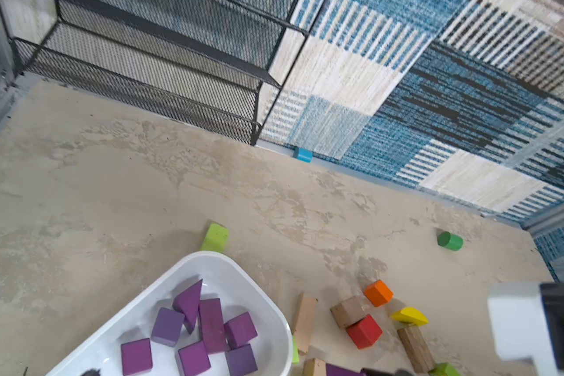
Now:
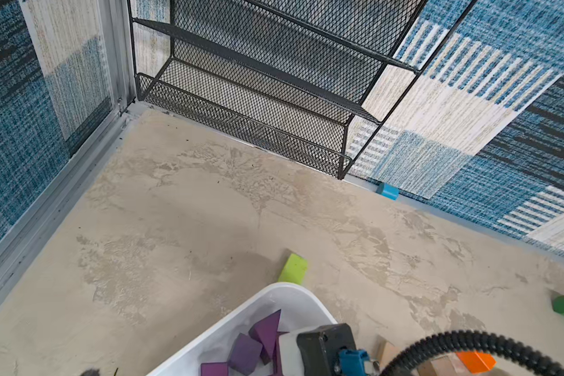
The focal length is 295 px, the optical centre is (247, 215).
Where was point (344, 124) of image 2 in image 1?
[255, 91]
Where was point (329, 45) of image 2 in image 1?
[229, 7]
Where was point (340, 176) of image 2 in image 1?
[253, 143]
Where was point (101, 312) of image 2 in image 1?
[1, 312]
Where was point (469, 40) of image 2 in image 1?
[357, 5]
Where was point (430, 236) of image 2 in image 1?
[340, 193]
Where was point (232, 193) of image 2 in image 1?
[145, 169]
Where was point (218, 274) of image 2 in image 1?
[136, 253]
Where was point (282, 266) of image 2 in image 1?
[203, 237]
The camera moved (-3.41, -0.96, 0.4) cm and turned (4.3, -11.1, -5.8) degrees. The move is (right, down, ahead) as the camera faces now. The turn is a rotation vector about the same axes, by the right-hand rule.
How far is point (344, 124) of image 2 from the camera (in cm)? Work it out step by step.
In image 1: (255, 91)
Lens distortion: small, but non-square pixels can throw off triangulation
Depth ~ 49.9 cm
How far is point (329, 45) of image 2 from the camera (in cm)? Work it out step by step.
In image 1: (229, 7)
Lens distortion: small, but non-square pixels can throw off triangulation
Depth ~ 43.6 cm
